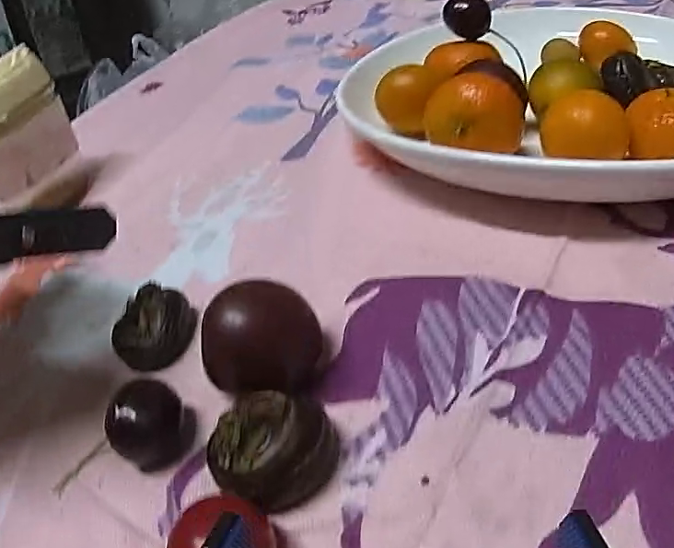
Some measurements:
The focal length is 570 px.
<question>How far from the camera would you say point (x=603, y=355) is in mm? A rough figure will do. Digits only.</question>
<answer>159</answer>
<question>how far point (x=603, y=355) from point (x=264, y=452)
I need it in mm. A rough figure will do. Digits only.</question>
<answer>105</answer>
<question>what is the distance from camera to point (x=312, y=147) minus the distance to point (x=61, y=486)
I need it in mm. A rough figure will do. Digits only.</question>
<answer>139</answer>
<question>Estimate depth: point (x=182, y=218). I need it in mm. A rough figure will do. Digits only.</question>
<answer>304</answer>
